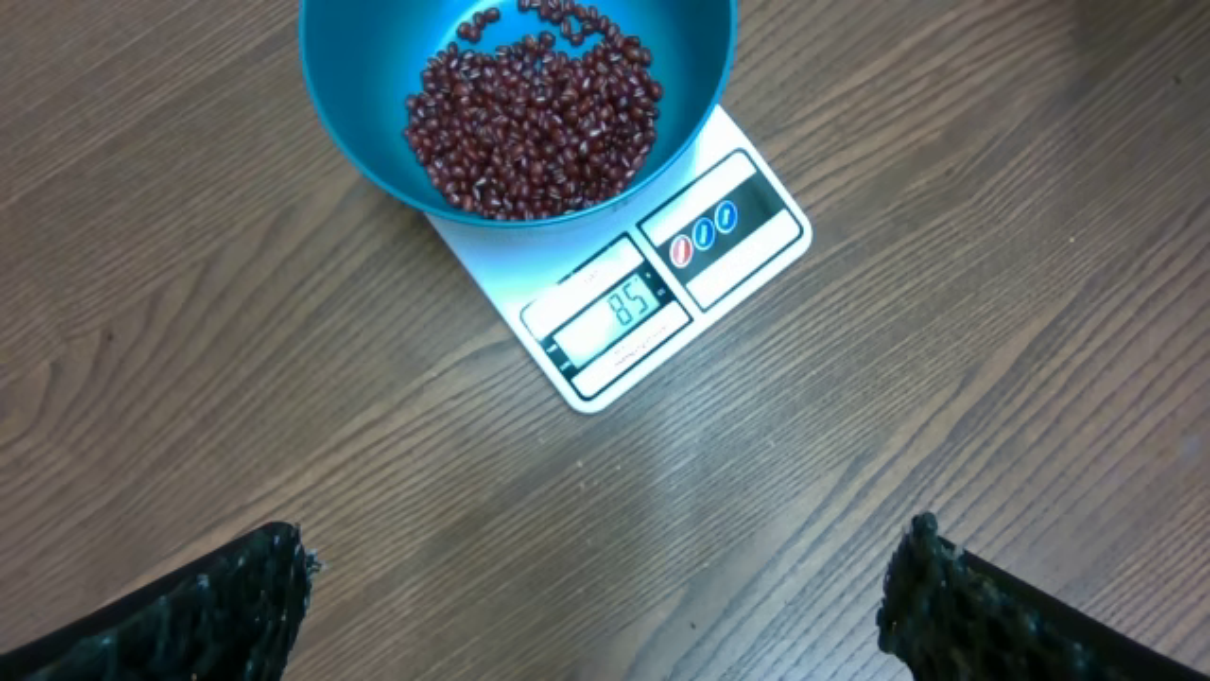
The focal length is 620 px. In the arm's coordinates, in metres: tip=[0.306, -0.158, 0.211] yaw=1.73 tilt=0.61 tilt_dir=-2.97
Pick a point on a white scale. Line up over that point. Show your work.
White scale: at (611, 284)
Spot straight below the gripper: (608, 475)
Offset right in the picture ≈ 0.001 m
Offset up in the picture ≈ 0.093 m
Picture right, in the arm's axes = (cos(yaw), sin(yaw)) = (cos(1.73), sin(1.73)) = (-0.159, 0.987)
Picture up, in the arm's axes = (-sin(yaw), cos(yaw)) = (-0.987, -0.159)
Move = offset right · picture right + offset up · picture up = 0.001 · (-0.159, 0.987) + 0.093 · (-0.987, -0.159) = (-0.092, -0.014) m
Target = tip + move = (0.306, -0.158) + (-0.092, -0.014) = (0.214, -0.172) m
Length of the move = √((-0.092)² + (-0.014)²) = 0.093 m
Already lined up (within 0.02 m)? 0.093 ≥ 0.02, so no
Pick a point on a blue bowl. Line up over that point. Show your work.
Blue bowl: at (367, 38)
Spot straight below the gripper: (608, 475)
Offset right in the picture ≈ -0.107 m
Offset up in the picture ≈ 0.188 m
Picture right, in the arm's axes = (cos(yaw), sin(yaw)) = (cos(1.73), sin(1.73)) = (-0.159, 0.987)
Picture up, in the arm's axes = (-sin(yaw), cos(yaw)) = (-0.987, -0.159)
Move = offset right · picture right + offset up · picture up = -0.107 · (-0.159, 0.987) + 0.188 · (-0.987, -0.159) = (-0.169, -0.136) m
Target = tip + move = (0.306, -0.158) + (-0.169, -0.136) = (0.137, -0.294) m
Length of the move = √((-0.169)² + (-0.136)²) = 0.217 m
Already lined up (within 0.02 m)? 0.217 ≥ 0.02, so no
